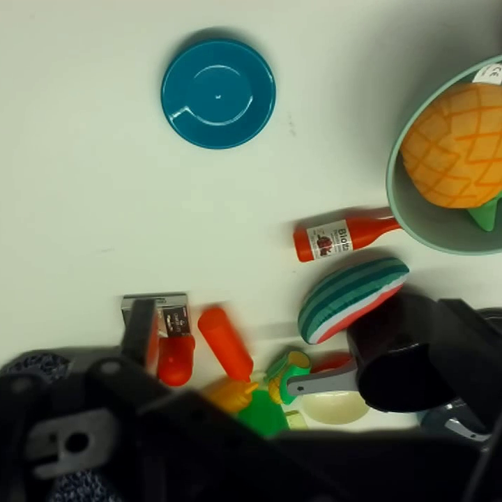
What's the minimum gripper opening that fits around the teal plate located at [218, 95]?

Around 3.9 inches

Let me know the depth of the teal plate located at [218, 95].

Around 17.6 inches

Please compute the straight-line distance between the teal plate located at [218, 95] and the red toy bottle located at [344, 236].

Around 7.1 inches

